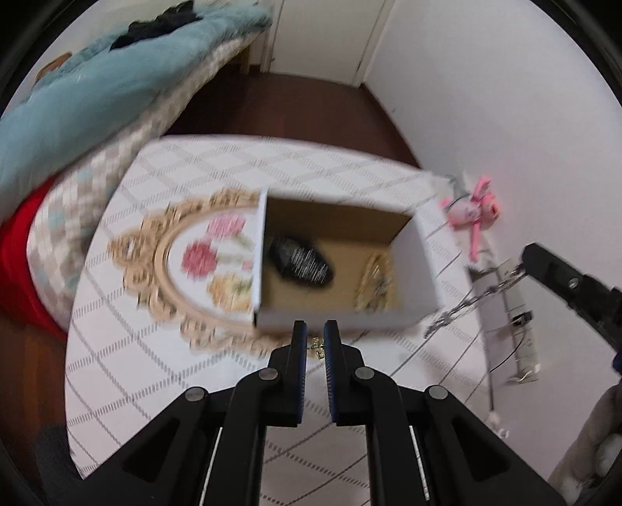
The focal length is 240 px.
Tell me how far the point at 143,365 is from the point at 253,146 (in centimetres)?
34.6

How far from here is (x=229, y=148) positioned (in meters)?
0.334

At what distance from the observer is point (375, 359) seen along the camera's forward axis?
23.4cm

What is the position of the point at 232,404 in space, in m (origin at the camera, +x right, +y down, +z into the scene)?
(-0.024, 0.041, 0.058)

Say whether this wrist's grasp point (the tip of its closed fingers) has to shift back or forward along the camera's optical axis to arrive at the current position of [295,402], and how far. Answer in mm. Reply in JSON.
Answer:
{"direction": "back", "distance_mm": 64}

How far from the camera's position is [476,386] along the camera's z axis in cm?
24.0

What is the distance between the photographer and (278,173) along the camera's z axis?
0.329 meters

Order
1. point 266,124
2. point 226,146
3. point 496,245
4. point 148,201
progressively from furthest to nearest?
point 266,124 > point 496,245 > point 226,146 > point 148,201

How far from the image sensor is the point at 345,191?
342 mm

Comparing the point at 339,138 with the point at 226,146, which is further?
the point at 339,138

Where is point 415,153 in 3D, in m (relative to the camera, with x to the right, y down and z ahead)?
(0.569, -0.614, 1.141)

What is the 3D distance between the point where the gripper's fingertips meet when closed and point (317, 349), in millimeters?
110

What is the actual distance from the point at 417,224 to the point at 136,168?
0.412 metres

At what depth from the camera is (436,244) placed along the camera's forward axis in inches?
13.33

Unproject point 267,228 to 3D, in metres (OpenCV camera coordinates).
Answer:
(-0.051, -0.040, 0.258)

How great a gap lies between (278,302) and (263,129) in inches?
44.80

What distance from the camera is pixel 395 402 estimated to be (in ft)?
0.198

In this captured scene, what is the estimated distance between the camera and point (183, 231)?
0.251 m

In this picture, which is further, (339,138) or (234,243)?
(339,138)

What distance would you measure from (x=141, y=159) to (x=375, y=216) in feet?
1.222

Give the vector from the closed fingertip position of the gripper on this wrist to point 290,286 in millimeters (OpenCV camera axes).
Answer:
(-24, -12, 119)

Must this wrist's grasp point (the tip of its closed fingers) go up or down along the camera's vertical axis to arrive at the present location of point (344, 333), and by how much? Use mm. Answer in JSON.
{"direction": "down", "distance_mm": 38}

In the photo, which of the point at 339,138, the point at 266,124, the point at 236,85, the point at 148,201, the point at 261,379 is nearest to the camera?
the point at 261,379

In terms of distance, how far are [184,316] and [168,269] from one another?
0.058 m

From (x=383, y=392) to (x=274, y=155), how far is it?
0.363 metres

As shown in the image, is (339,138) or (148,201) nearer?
(148,201)

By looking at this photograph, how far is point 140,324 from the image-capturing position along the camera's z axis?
19.1cm
